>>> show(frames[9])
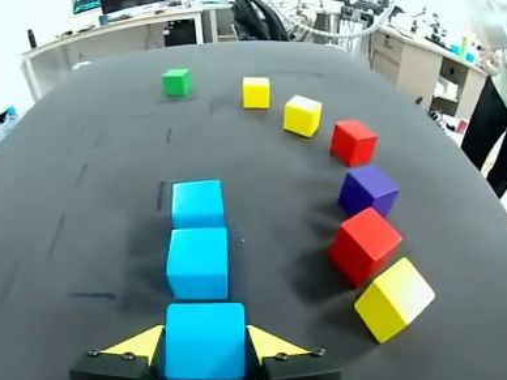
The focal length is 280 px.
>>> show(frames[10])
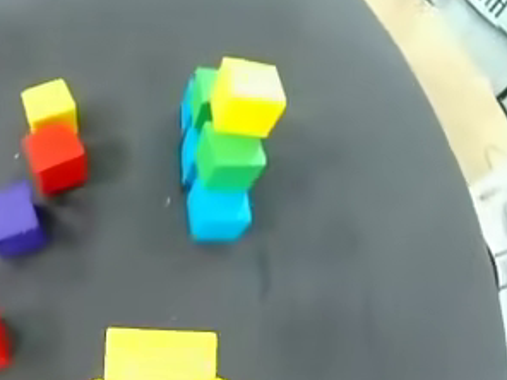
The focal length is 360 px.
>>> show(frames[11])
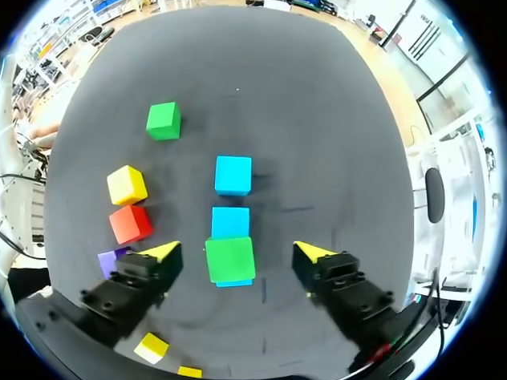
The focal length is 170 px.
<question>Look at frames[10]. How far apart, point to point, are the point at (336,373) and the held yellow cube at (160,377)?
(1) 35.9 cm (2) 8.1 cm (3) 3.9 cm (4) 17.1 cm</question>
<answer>(4)</answer>
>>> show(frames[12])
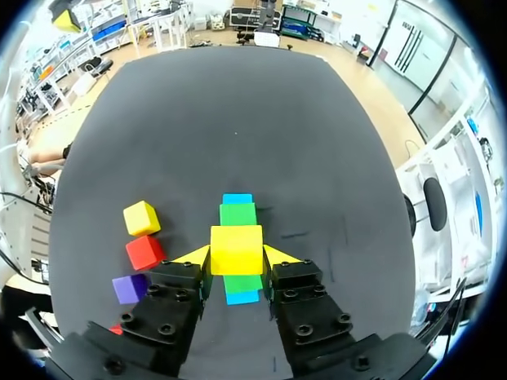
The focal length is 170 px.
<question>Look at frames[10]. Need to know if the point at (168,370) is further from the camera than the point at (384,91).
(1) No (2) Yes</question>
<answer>(1)</answer>
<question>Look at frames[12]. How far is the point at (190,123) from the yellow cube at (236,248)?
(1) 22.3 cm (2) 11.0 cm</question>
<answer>(1)</answer>
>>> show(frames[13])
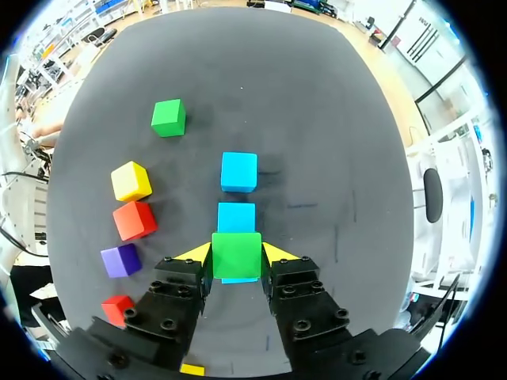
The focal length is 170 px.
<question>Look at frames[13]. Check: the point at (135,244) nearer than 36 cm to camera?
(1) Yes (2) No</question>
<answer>(1)</answer>
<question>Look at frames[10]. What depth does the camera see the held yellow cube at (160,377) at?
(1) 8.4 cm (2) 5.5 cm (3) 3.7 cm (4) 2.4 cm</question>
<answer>(1)</answer>
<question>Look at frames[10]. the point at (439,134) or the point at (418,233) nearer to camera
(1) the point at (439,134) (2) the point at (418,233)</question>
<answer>(2)</answer>
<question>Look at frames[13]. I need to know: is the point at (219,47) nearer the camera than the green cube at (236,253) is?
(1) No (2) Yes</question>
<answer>(1)</answer>
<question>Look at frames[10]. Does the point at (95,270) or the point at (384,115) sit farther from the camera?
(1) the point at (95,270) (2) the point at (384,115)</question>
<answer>(2)</answer>
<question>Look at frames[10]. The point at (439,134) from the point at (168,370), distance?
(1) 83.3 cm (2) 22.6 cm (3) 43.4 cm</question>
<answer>(3)</answer>
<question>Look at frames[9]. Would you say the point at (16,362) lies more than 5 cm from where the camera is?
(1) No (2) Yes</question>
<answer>(2)</answer>
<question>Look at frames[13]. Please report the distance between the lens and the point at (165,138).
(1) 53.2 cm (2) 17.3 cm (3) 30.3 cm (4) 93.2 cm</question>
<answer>(2)</answer>
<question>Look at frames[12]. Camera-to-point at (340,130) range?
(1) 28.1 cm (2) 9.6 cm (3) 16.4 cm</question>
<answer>(1)</answer>
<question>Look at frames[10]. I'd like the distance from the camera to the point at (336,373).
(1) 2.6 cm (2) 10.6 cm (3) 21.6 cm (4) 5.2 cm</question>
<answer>(3)</answer>
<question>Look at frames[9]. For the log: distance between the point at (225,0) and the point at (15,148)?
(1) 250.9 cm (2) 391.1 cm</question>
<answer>(1)</answer>
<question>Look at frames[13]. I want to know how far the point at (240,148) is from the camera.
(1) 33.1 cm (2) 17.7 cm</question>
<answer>(2)</answer>
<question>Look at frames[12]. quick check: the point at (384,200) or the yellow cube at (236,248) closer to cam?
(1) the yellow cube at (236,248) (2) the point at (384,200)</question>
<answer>(1)</answer>
